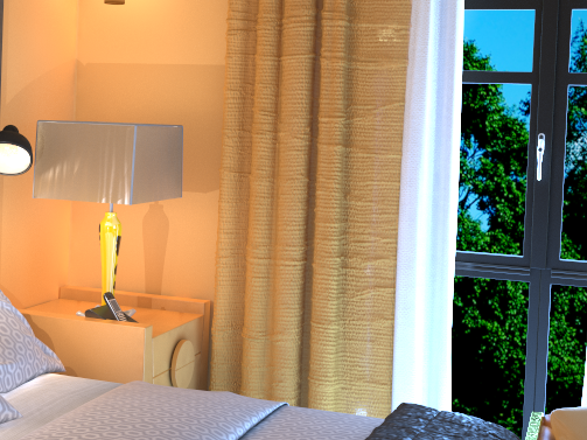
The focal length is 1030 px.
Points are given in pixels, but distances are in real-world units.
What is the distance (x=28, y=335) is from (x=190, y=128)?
1280mm

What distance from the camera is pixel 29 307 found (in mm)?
4316

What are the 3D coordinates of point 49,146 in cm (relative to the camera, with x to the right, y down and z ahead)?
(-92, -28, 384)

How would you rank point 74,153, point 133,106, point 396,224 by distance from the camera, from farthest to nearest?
point 133,106, point 396,224, point 74,153

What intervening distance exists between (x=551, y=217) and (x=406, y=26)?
99 cm

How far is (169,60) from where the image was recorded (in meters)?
4.42

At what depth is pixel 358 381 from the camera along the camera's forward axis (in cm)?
415

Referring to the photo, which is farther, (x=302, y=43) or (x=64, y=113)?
(x=64, y=113)

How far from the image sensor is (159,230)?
4.49 meters

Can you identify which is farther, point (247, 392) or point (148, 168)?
point (247, 392)

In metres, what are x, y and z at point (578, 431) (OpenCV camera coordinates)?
(0.78, 0.58, 3.00)

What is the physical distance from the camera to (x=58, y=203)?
4.49 m

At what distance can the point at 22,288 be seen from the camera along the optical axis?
13.9ft

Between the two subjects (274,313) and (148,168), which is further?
(274,313)

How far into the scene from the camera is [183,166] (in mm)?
4438

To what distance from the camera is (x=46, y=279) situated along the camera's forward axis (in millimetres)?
4435

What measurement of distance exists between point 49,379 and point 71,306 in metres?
0.83

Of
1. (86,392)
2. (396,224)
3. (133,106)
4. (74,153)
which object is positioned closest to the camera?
(86,392)

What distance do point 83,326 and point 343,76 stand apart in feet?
4.52

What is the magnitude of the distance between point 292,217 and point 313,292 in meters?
0.30

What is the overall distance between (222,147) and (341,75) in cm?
57

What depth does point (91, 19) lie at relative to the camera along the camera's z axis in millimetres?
4506

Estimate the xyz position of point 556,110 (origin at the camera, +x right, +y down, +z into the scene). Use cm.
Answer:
(104, -44, 425)
